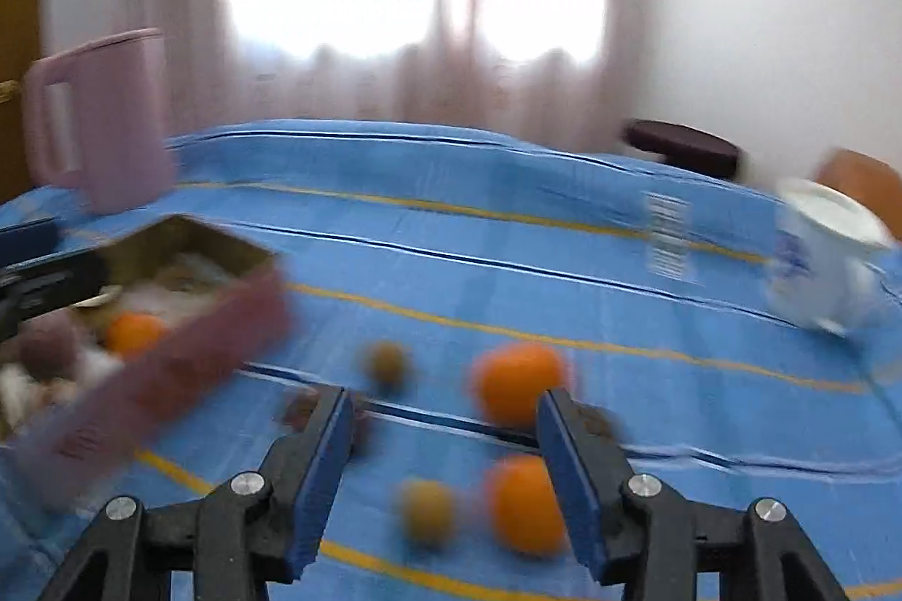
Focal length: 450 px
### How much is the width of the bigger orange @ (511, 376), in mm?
The bigger orange @ (511, 376): about 40 millimeters.

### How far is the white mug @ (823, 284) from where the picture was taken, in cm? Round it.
Its depth is about 24 centimeters.

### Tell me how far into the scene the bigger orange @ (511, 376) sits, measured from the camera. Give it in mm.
It's about 190 millimeters away.

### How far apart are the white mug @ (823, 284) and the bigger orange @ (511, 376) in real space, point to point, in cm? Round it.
About 26 centimeters.

